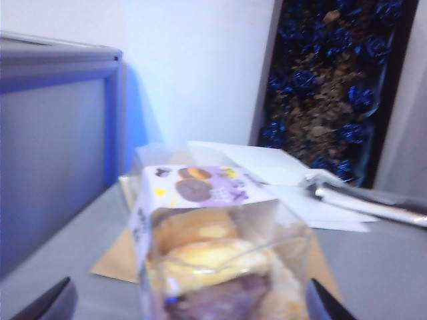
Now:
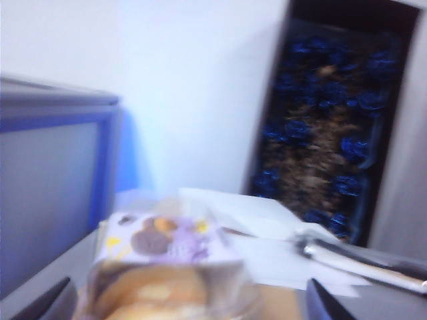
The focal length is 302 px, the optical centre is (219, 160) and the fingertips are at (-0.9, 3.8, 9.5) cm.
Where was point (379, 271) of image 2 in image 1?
[385, 208]
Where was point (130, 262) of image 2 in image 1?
[183, 207]
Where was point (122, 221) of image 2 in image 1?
[159, 173]
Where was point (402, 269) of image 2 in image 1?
[406, 206]
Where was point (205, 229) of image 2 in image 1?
[235, 175]
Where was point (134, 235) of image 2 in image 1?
[177, 184]
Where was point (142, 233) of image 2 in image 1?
[183, 182]
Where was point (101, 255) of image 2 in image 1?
[154, 204]
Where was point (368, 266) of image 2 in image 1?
[375, 204]
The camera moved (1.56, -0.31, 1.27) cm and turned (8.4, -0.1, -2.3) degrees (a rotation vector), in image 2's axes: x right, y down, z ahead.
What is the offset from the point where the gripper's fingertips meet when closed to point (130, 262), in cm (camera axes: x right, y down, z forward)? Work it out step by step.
Same point in image 1: (183, 207)
Lens distortion: small
Corrected for the turn = (183, 207) rotated by (-8.4, 0.1, 2.3) degrees = (179, 252)
Parallax in x = 179 - 130 = 49 px
Pixels from centre = 179 - 219 = -40 px
Depth = (focal length · move right - pixels from centre · move ahead) / parallax = (302 · 1.56 - (-40) · 1.27) / 49 = (471.12 - (-50.8)) / 49 = 521.92 / 49 = 10.7 cm
Right of the camera = (x - centre x) · depth / focal length = (130 - 219) · 10.7 / 302 = -3.2 cm
Down from the camera = (y - centre y) · depth / focal length = (262 - 160) · 10.7 / 302 = 3.6 cm
From the fingertips = (right, down, depth) - fingertips = (-3.2, 3.6, 10.7) - (-0.9, 3.8, 9.5) = (-2.3, -0.2, 1.2) cm
Would closing now pinch that exact spot? maybe
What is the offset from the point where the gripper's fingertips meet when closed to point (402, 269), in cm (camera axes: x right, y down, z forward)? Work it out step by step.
Same point in image 1: (406, 206)
Lens distortion: small
Corrected for the turn = (406, 206) rotated by (-8.4, 0.1, 2.3) degrees = (411, 261)
Parallax in x = 411 - 402 = 9 px, too small to triangulate
Depth ≈ 28.3 cm
Right of the camera = (x - centre x) · depth / focal length = (402 - 219) · 28.3 / 302 = 17.1 cm
Down from the camera = (y - centre y) · depth / focal length = (269 - 160) · 28.3 / 302 = 10.2 cm
From the fingertips = (right, down, depth) - fingertips = (17.1, 10.2, 28.3) - (-0.9, 3.8, 9.5) = (18.0, 6.4, 18.8) cm
Would closing now pinch that exact spot? no
